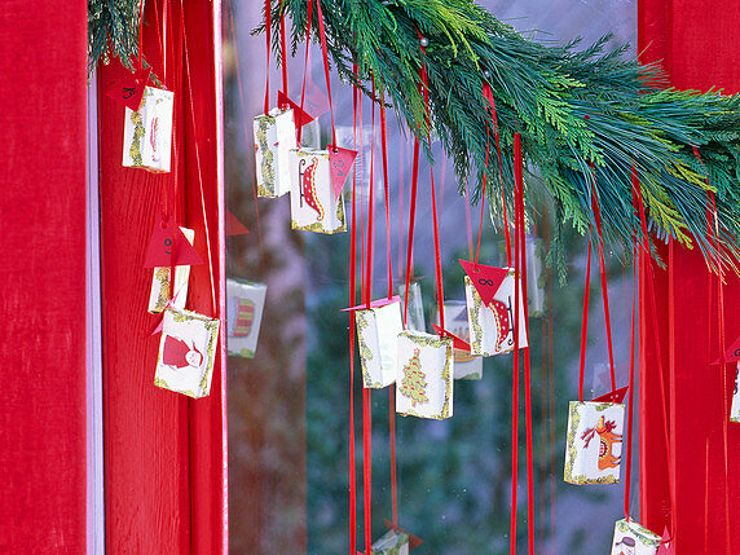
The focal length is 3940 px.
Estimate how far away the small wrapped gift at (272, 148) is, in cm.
259.1
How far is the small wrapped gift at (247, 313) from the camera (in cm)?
265.1
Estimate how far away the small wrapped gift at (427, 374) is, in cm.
257.9
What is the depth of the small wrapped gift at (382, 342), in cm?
256.8
